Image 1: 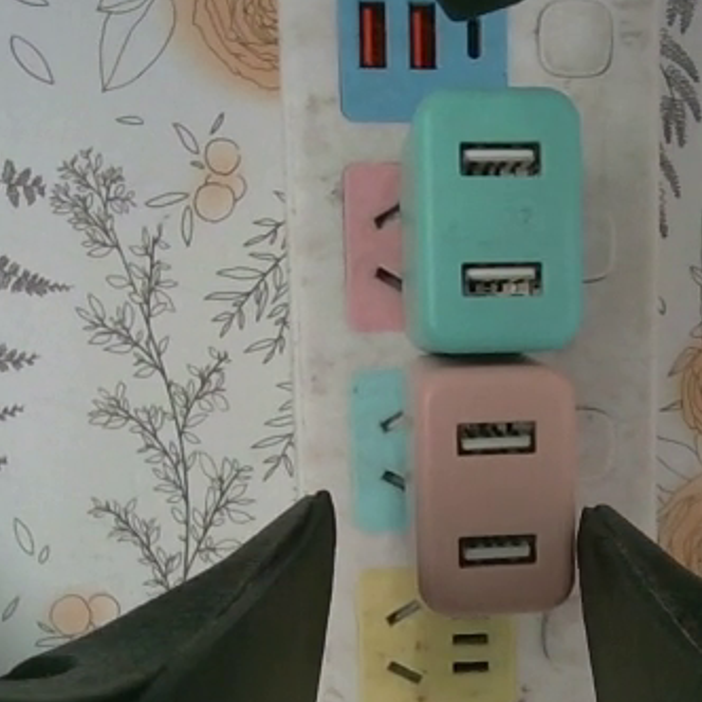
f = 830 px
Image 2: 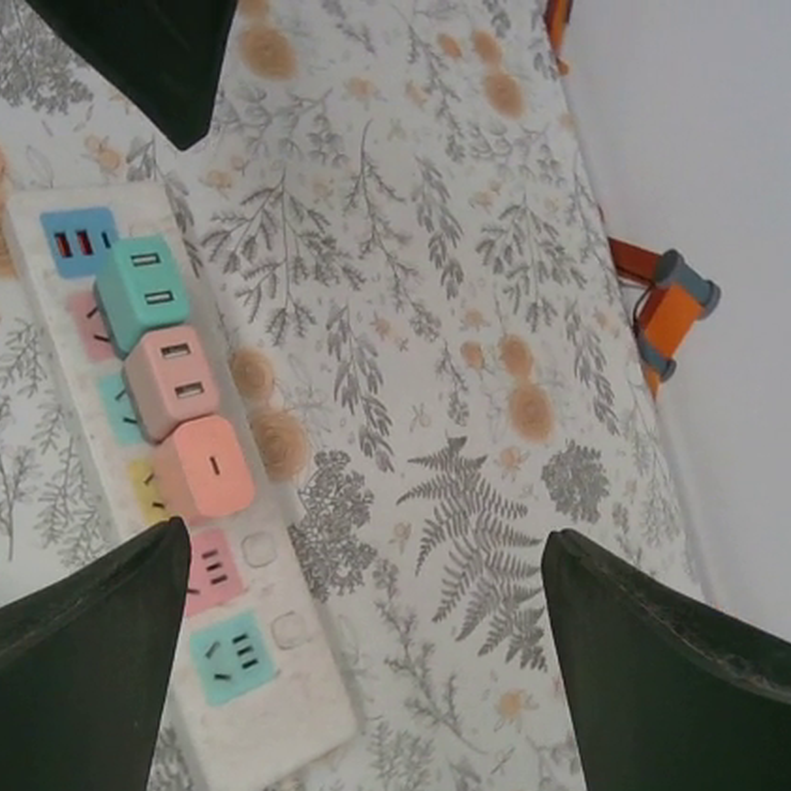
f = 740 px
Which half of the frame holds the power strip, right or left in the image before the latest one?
right
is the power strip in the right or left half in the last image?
left
